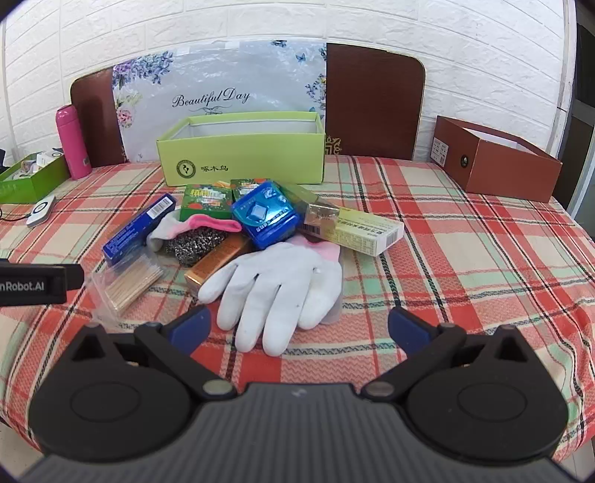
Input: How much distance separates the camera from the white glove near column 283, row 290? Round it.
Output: Roughly 9 inches
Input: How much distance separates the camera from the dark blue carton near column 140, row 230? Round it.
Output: Roughly 11 inches
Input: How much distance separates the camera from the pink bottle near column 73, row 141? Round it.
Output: Roughly 19 inches
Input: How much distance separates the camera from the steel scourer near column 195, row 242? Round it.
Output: Roughly 11 inches
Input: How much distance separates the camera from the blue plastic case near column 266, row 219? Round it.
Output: Roughly 11 inches
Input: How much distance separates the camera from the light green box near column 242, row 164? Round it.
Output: Roughly 17 inches
